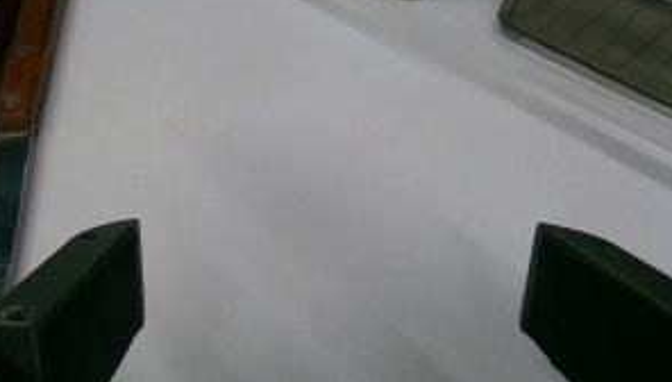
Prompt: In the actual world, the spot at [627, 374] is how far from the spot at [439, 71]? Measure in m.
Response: 0.133

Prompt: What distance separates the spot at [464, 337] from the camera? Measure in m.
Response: 0.126

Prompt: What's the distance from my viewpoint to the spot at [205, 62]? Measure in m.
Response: 0.188

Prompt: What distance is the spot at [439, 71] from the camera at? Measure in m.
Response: 0.189

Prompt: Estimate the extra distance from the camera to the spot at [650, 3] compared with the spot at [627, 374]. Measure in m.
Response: 0.087

